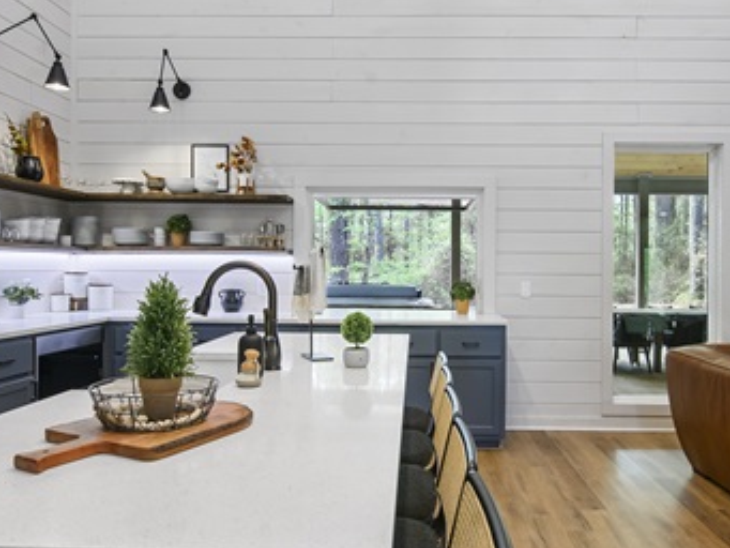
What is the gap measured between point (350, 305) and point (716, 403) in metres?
3.17

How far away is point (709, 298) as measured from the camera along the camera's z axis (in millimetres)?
4852

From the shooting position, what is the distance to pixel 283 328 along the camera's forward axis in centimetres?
433

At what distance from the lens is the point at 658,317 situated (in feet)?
19.6

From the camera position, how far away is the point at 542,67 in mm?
4798

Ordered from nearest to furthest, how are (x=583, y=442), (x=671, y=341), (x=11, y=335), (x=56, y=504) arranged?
(x=56, y=504)
(x=11, y=335)
(x=583, y=442)
(x=671, y=341)

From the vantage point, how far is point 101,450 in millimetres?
1209

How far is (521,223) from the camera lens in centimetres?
480

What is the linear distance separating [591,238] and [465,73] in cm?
161

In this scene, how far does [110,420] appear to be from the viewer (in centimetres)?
129

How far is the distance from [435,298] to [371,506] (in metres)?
4.81

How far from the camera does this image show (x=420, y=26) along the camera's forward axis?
4.88m

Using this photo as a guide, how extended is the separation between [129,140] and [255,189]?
109 cm

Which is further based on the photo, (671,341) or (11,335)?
(671,341)

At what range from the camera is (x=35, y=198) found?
477 cm

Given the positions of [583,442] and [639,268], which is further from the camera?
[639,268]

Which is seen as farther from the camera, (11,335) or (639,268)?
(639,268)

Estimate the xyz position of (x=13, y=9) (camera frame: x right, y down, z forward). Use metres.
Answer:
(-2.37, -1.80, 4.45)

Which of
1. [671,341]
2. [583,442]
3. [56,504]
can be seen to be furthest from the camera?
[671,341]

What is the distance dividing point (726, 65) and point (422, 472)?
14.2ft

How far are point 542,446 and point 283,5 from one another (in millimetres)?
3864

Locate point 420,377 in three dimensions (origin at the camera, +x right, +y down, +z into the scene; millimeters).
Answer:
(398, 723, 4353)

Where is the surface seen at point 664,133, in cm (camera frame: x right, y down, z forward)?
(231, -108, 470)
